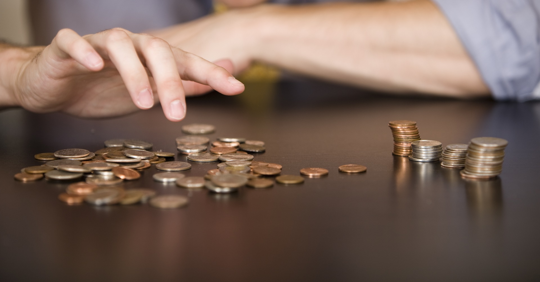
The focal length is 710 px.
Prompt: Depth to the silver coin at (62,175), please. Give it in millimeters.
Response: 457 mm

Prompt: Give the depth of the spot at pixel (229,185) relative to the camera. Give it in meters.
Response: 0.431 m

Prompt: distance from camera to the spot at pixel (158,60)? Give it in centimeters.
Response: 50.3 cm

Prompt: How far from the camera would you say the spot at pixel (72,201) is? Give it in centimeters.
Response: 40.7 cm

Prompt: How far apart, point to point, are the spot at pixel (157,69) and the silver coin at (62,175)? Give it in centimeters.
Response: 10.0 cm

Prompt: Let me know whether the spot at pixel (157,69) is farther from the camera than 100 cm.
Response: nope

